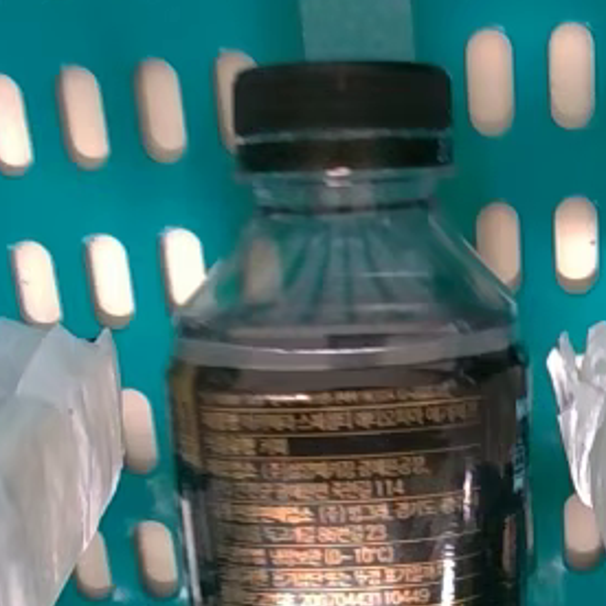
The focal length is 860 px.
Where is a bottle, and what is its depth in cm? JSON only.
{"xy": [345, 374], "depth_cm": 13.5}
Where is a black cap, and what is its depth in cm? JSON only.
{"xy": [301, 115], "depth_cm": 14.0}
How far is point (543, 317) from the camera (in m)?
0.204
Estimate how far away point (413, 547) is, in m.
0.142
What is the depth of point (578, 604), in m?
0.224
